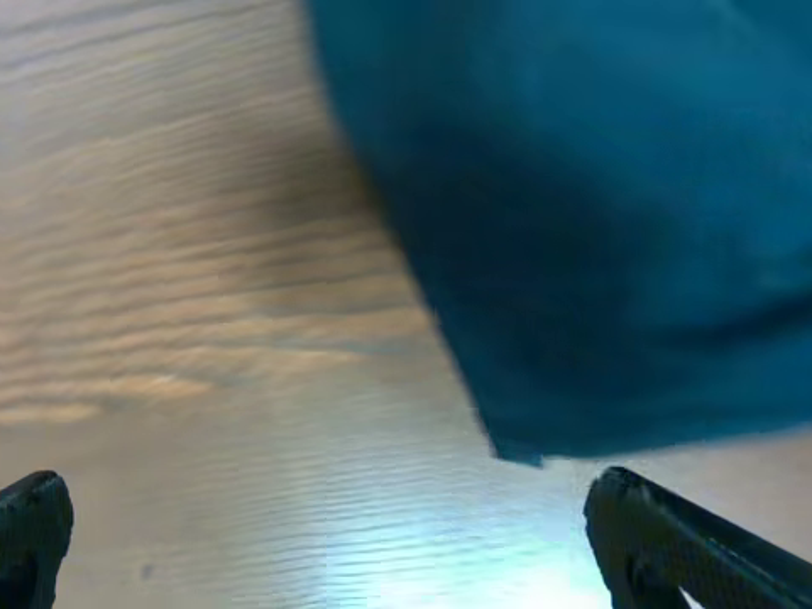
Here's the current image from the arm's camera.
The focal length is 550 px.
What move in the plane perpendicular to the gripper's axis makes the tool tip face the navy fabric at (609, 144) head-on?
(A) right 12.8 cm, up 2.9 cm
(B) left 12.8 cm, down 2.9 cm
(C) left 12.8 cm, up 2.9 cm
(D) right 12.8 cm, down 2.9 cm
(A) right 12.8 cm, up 2.9 cm

Estimate how much forward motion is left before the fingertips draw even with the navy fabric.
(A) 11.0 cm
(B) 6.5 cm
(C) 3.9 cm
(D) 18.6 cm
(D) 18.6 cm

